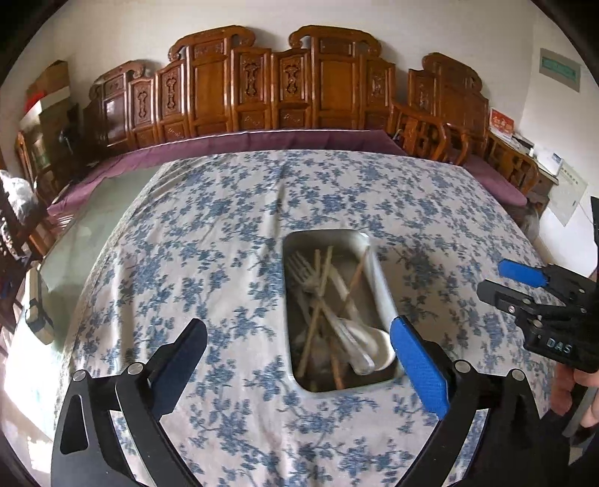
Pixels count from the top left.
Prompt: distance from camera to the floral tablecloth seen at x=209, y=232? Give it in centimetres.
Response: 39

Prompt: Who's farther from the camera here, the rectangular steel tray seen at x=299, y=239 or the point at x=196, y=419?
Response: rectangular steel tray seen at x=299, y=239

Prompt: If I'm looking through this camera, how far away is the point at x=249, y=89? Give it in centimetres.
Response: 98

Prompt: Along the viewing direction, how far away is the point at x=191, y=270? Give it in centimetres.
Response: 33

